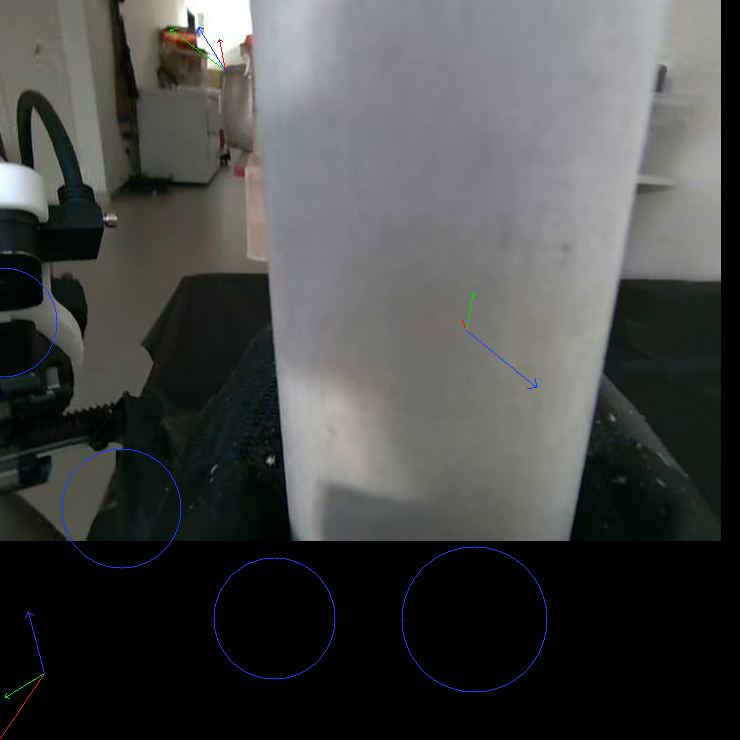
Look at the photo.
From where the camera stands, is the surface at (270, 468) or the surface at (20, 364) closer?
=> The surface at (270, 468).
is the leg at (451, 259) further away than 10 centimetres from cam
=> No.
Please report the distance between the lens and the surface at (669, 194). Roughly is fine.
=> Approximately 88 centimetres.
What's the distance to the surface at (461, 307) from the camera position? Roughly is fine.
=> Approximately 6 centimetres.
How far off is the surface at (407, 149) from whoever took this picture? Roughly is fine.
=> Approximately 5 centimetres.
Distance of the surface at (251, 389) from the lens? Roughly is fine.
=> Approximately 7 centimetres.
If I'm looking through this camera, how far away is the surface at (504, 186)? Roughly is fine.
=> Approximately 5 centimetres.
